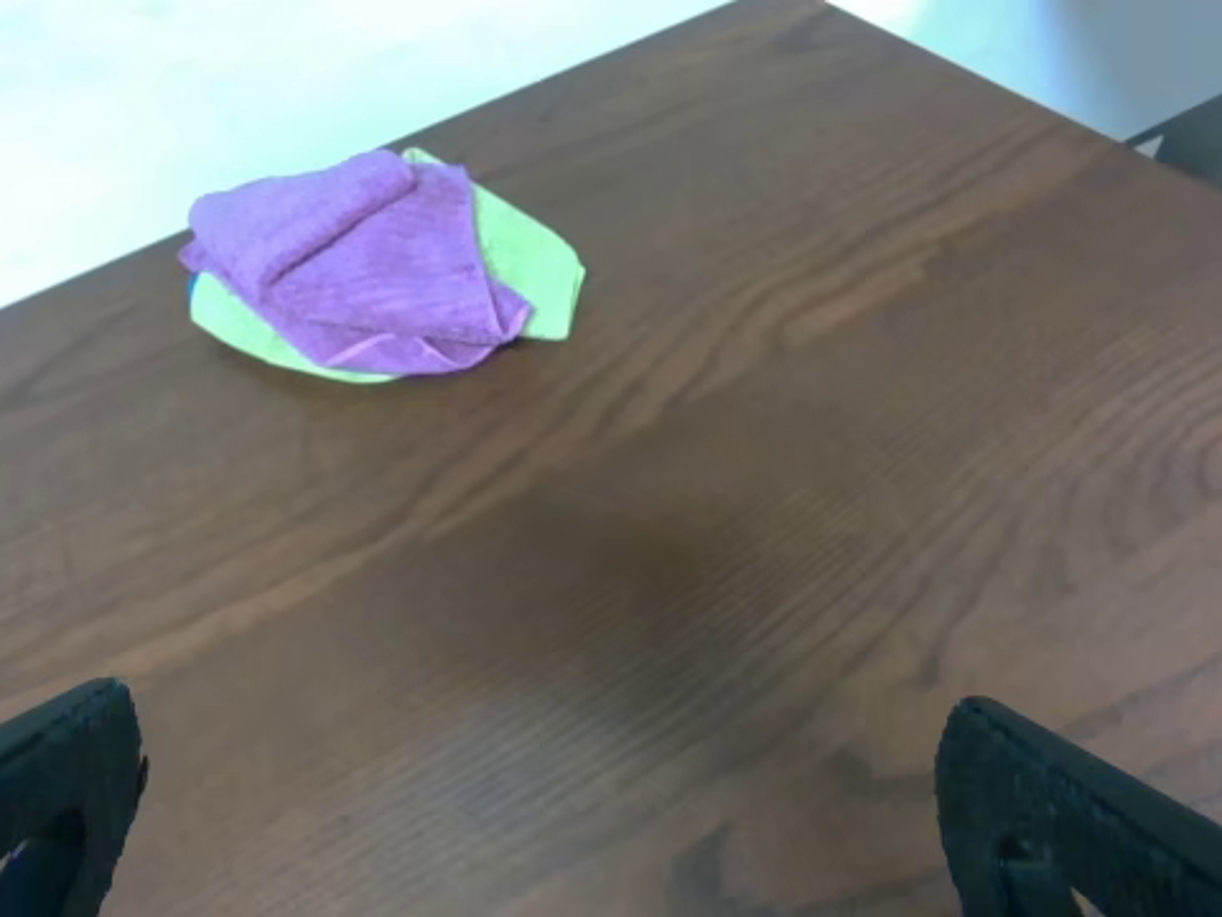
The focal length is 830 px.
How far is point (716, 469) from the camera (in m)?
0.411
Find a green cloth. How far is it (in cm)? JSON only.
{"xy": [530, 258], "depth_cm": 48.5}
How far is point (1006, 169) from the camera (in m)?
0.520
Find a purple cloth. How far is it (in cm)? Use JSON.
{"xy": [339, 245], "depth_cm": 45.2}
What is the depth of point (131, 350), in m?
0.532
